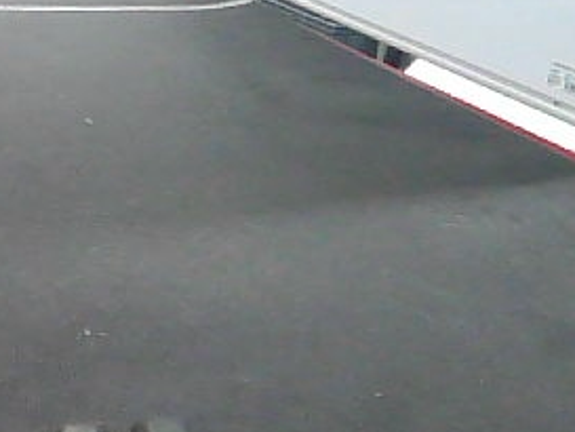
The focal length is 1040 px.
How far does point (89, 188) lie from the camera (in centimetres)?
86.8

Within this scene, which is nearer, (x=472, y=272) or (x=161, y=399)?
(x=161, y=399)

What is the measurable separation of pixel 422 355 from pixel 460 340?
1.57 inches

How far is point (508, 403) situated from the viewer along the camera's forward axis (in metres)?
0.661

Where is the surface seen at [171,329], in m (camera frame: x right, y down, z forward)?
(-0.074, 0.074, 0.671)

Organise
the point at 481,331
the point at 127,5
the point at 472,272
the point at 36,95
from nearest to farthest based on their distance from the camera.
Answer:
1. the point at 481,331
2. the point at 472,272
3. the point at 36,95
4. the point at 127,5

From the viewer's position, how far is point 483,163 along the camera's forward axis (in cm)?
108.0

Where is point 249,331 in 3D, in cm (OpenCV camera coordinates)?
(-2.4, 7.6, 68.5)

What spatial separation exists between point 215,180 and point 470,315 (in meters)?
0.277

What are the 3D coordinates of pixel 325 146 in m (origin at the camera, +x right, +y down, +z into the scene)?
(0.037, -0.069, 1.063)

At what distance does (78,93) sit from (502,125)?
473 mm

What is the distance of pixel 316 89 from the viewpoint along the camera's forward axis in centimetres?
125.2

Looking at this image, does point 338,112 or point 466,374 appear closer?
point 466,374

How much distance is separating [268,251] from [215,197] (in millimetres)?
108

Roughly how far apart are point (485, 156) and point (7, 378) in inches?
25.53

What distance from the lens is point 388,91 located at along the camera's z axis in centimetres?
128.3

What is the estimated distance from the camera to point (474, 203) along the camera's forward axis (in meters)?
0.972

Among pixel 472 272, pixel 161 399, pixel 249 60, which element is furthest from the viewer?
pixel 249 60

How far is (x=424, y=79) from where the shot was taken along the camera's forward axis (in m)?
1.372

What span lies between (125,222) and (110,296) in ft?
0.408

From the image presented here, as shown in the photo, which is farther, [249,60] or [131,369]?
[249,60]

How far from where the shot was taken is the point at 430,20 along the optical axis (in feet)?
4.502

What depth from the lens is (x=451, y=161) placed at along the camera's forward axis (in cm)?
107.4
